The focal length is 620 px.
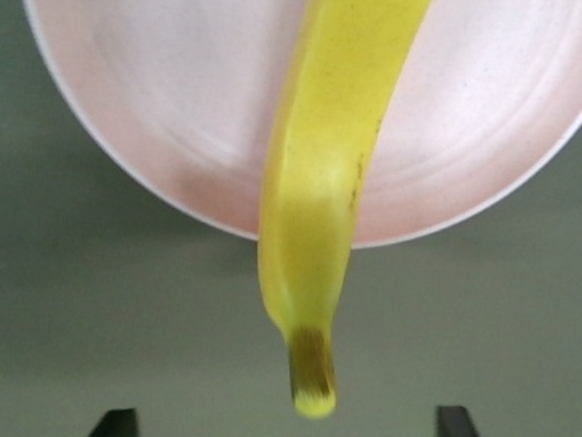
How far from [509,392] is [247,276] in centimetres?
15.9

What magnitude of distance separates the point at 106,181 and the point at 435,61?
146 millimetres

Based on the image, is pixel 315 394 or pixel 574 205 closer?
pixel 315 394

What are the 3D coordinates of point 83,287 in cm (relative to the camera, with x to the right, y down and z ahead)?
(-9.9, 3.3, 30.4)

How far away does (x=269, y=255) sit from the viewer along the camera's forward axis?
20.6 cm

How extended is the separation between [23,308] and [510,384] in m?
0.26

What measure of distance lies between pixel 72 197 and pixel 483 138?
175 millimetres

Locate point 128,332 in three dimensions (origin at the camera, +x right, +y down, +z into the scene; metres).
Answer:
(-0.082, 0.057, 0.319)

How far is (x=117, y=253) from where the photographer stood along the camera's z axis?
29.1 cm

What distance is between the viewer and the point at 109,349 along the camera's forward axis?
32.7cm

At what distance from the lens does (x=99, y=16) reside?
0.704ft

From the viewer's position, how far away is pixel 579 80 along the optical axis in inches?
8.24

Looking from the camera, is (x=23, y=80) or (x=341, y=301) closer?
(x=23, y=80)

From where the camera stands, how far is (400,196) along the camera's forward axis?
24.7cm

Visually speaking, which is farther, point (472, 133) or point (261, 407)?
point (261, 407)

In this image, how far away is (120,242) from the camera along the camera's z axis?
287 millimetres

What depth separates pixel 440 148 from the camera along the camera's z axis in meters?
0.24

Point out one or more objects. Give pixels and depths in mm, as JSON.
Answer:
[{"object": "yellow banana", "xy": [363, 90], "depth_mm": 195}, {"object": "pale pink plate", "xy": [131, 28], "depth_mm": 219}]
